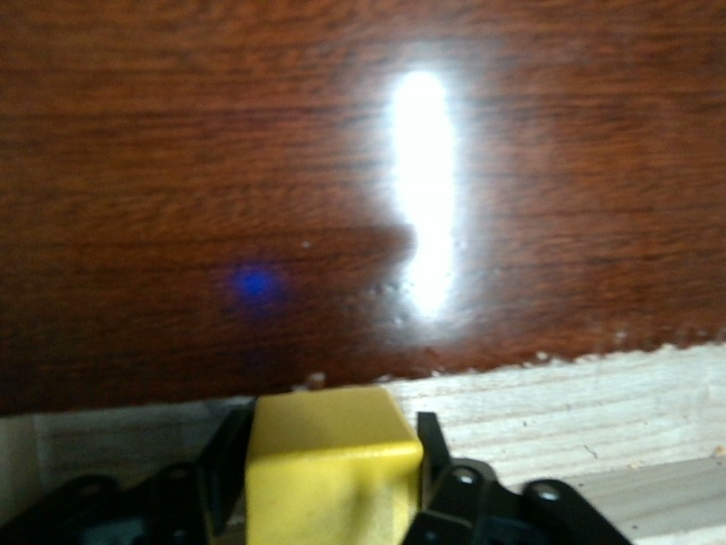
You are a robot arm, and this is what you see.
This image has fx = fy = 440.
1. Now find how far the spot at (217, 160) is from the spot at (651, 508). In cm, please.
About 19.8 cm, straight-line.
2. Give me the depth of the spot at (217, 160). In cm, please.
Around 7.1 cm.
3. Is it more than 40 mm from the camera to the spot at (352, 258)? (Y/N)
Y
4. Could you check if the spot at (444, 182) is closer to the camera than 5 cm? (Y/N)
N
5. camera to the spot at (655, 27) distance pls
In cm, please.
8.2 cm from the camera.
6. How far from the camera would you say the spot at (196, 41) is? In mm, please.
69 mm.
